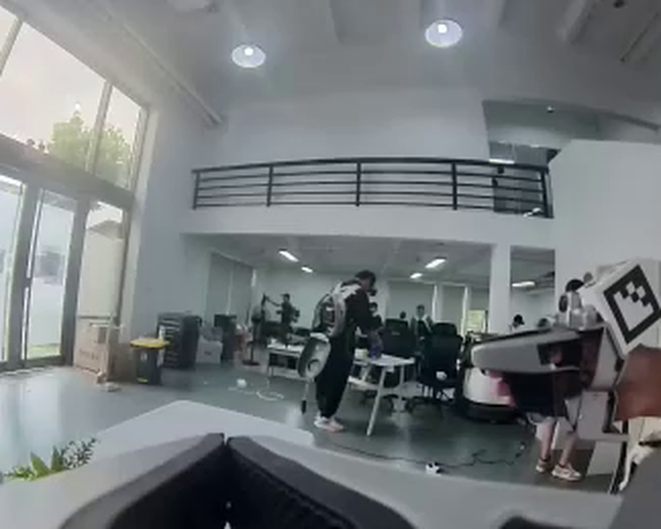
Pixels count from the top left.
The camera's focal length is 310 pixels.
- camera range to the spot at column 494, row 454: 285.4 centimeters.
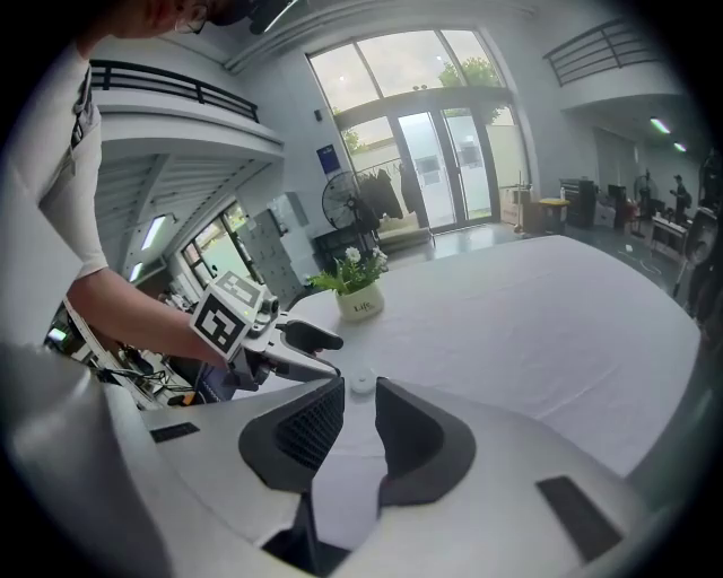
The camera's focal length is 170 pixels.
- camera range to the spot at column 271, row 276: 337.4 centimeters.
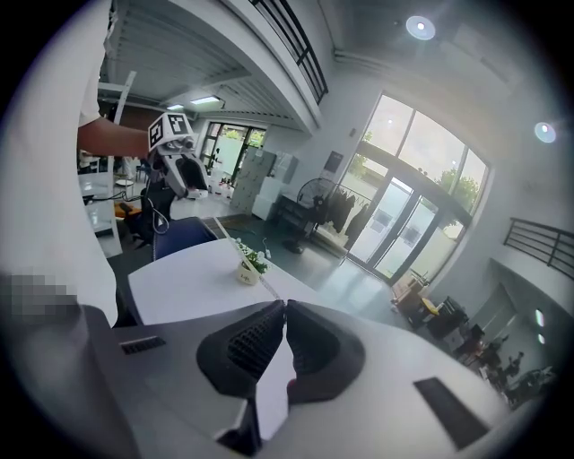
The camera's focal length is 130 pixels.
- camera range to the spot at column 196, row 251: 64.0 centimeters.
